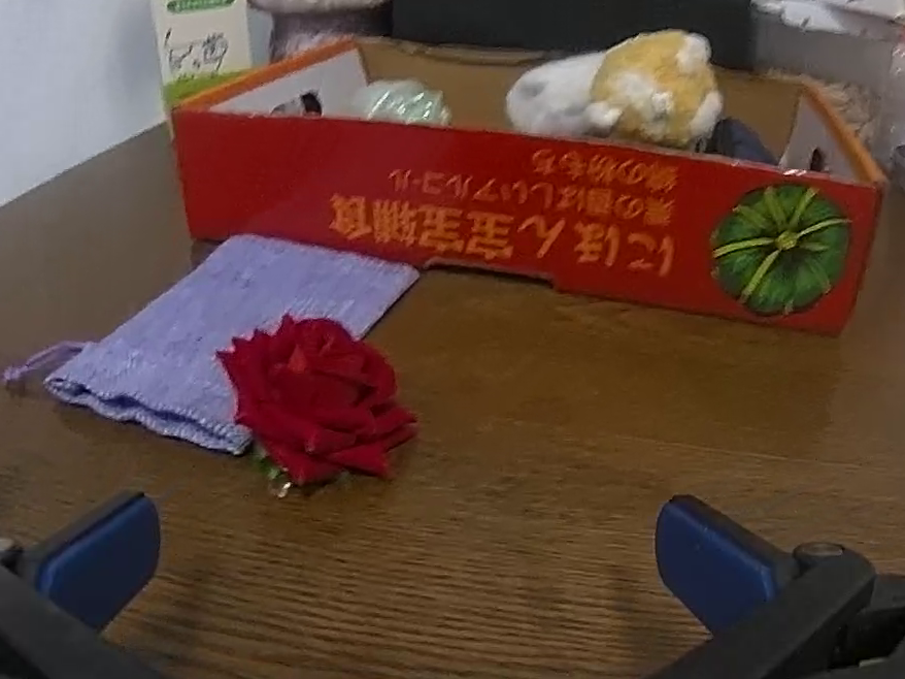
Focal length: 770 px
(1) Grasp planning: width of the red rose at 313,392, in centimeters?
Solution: 4.7 cm
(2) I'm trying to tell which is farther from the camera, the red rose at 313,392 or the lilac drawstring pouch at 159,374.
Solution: the lilac drawstring pouch
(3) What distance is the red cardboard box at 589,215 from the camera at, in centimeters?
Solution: 31.1 cm
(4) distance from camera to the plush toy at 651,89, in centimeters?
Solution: 33.1 cm
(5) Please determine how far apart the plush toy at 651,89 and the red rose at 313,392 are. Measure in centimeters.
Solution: 21.9 cm
